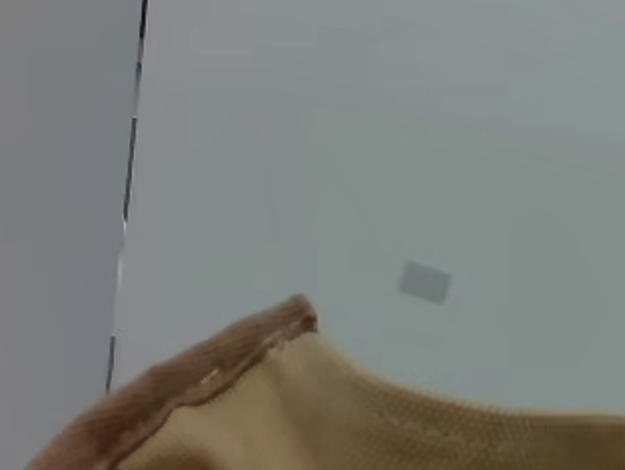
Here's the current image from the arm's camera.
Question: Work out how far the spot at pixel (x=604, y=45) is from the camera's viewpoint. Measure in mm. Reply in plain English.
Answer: The distance from the camera to the spot at pixel (x=604, y=45) is 746 millimeters.

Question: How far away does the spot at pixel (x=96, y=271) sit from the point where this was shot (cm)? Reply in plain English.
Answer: From the lens, the spot at pixel (x=96, y=271) is about 80.9 centimeters away.

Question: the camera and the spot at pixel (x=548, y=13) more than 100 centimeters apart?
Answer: No.

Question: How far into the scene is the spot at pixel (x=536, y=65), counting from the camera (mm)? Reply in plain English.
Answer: Seen from the camera, the spot at pixel (x=536, y=65) lies at a depth of 757 millimeters.

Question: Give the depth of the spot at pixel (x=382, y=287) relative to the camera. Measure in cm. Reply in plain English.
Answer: Relative to the camera, the spot at pixel (x=382, y=287) sits at a depth of 77.4 centimeters.

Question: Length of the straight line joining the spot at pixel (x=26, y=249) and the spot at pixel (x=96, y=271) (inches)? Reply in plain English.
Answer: The Euclidean distance from the spot at pixel (x=26, y=249) to the spot at pixel (x=96, y=271) measures 3.3 inches.

